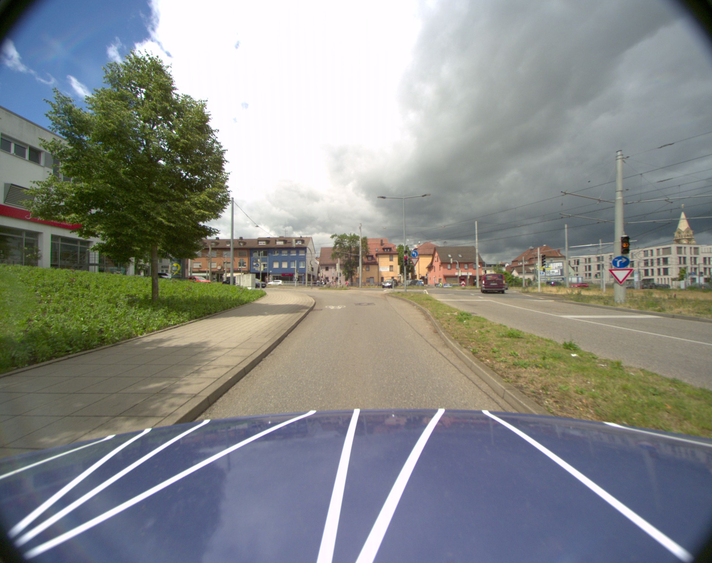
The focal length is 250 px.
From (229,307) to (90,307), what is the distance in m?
4.36

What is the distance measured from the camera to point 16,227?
18.9 meters

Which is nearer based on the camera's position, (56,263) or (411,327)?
(411,327)

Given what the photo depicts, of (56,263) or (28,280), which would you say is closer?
(28,280)

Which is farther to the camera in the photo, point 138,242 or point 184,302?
point 184,302

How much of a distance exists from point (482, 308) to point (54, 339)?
14.8 m

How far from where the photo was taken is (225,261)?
6354 cm

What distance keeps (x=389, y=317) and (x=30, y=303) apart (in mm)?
11958

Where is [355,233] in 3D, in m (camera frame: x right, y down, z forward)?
(-0.40, -11.73, 58.16)

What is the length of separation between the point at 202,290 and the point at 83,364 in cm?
1136

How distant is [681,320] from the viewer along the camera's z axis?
328 inches

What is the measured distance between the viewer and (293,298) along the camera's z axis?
17963 millimetres

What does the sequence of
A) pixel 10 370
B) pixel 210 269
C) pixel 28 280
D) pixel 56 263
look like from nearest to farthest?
pixel 10 370, pixel 28 280, pixel 56 263, pixel 210 269

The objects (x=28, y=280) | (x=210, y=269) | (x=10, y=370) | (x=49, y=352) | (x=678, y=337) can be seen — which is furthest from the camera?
(x=210, y=269)

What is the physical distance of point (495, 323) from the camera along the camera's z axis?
8.92 m

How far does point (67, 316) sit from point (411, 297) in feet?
49.6

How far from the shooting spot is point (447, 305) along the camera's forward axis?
14.0m

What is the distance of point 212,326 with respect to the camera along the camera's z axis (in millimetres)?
8110

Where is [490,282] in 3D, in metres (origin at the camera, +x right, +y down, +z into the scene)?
(11.69, -0.20, 21.93)

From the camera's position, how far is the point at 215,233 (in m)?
11.1

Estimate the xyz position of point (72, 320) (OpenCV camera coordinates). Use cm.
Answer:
(-756, 95, 665)

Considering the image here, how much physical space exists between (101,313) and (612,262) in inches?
770

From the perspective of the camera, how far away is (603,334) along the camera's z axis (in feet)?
22.6
